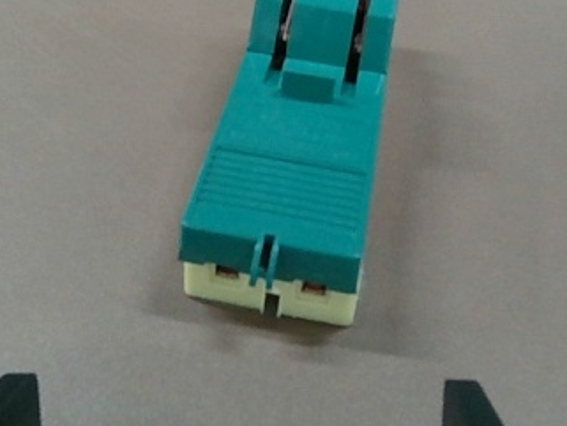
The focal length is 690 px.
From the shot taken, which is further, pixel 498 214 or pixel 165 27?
pixel 165 27

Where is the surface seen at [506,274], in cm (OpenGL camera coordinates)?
(6.2, -1.7, -19.3)

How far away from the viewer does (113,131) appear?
8.67 inches

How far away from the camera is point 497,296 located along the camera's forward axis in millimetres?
188

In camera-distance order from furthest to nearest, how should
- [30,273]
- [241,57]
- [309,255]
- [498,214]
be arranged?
[241,57], [498,214], [30,273], [309,255]

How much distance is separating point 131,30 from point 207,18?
0.030m

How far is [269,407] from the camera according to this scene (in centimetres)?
16.3

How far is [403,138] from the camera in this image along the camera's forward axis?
22.8 centimetres

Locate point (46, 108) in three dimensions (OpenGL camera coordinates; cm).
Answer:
(-7.9, 3.5, -22.5)

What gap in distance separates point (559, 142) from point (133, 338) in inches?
6.08

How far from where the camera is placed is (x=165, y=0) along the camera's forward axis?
0.894ft

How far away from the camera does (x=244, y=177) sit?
0.555ft

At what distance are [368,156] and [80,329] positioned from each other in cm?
8.5

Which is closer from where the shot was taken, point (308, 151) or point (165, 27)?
point (308, 151)

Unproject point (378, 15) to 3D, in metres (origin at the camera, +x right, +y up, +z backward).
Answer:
(0.027, 0.056, -0.191)

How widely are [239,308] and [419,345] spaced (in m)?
0.047

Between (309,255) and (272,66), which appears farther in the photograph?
(272,66)

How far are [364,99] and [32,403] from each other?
11.4 cm

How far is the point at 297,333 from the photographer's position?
6.94 inches

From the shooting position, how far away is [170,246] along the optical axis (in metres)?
0.192

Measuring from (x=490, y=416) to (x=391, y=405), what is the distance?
0.034m

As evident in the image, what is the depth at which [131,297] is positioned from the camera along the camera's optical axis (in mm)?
180

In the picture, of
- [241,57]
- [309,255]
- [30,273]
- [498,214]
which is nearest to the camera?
[309,255]
